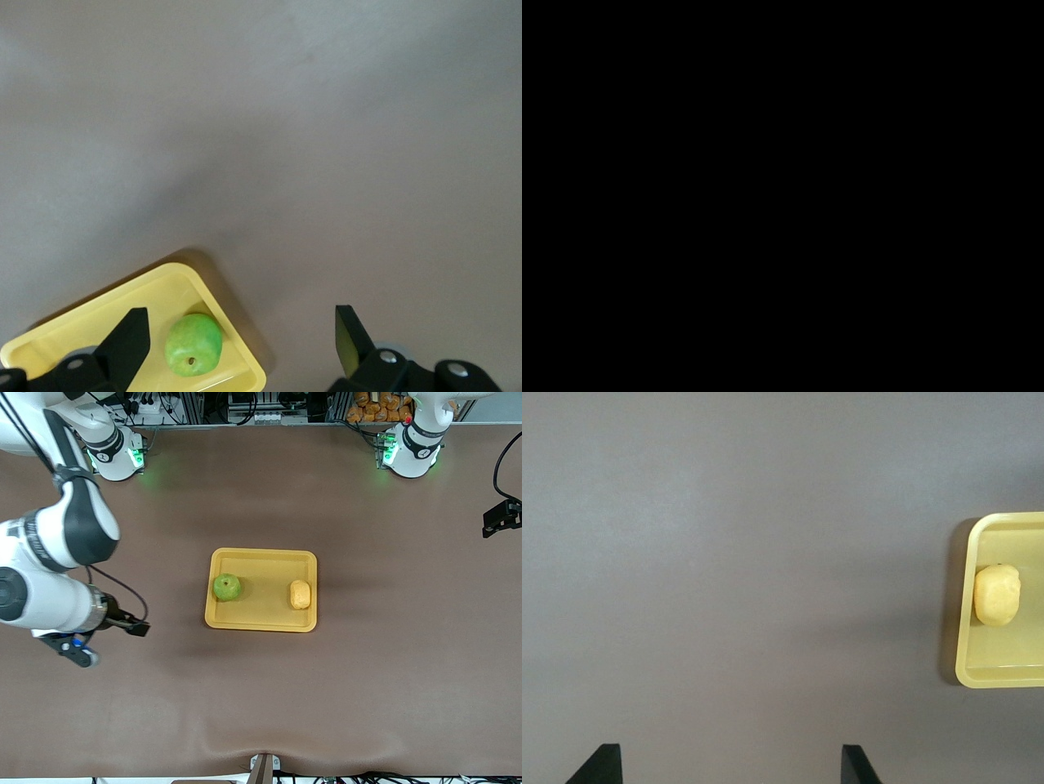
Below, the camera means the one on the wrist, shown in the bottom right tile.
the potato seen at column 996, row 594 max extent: 8.7 cm
